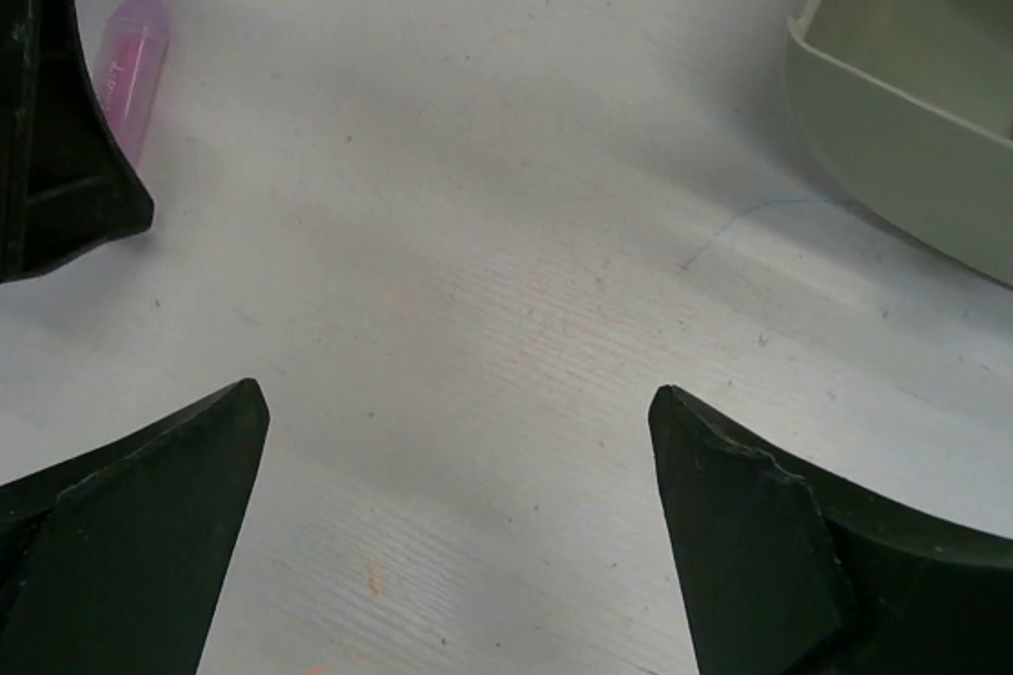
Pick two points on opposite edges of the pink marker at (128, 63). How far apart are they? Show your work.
Actual size ≈ 2.4 cm
Endpoints: (98, 56), (159, 71)
Size in the image = √((159 − 98)² + (71 − 56)²) = 63 px
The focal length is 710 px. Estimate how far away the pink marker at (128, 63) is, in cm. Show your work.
Distance = focal length × actual size ÷ size in the image = 710 × 2.4 ÷ 63 = 27.0 cm
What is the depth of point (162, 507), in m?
0.10
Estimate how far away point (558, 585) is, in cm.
25.8
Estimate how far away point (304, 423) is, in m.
0.27
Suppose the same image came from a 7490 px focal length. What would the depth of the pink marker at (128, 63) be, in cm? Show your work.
Distance = focal length × actual size ÷ size in the image = 7490 × 2.4 ÷ 63 = 285.3 cm
